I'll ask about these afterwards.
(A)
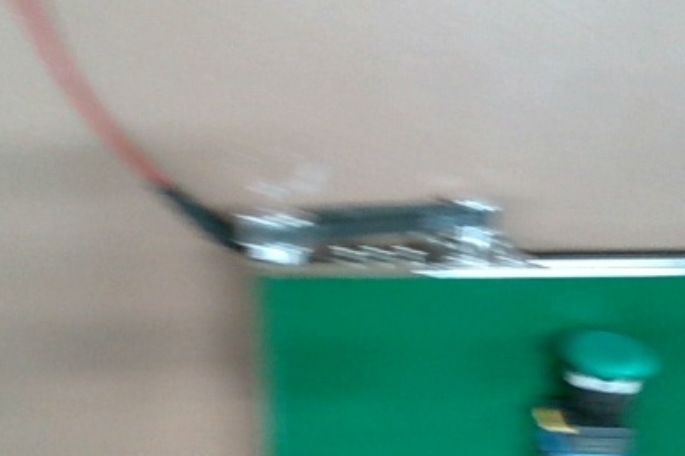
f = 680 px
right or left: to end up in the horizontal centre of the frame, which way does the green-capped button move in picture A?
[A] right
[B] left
B

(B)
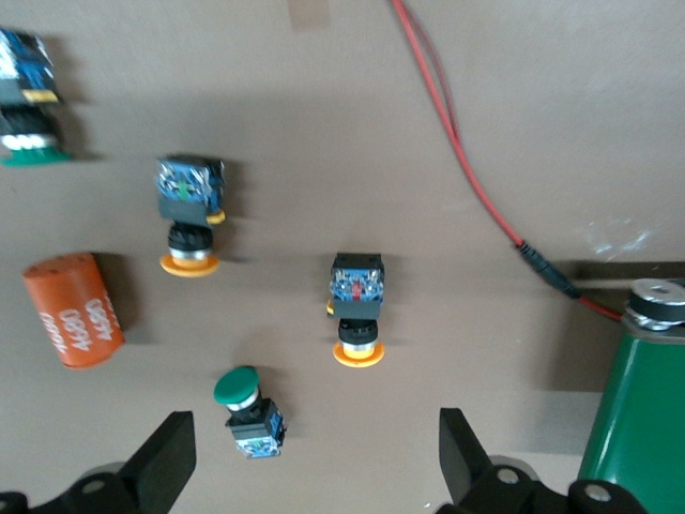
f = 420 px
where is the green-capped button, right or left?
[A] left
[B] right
A

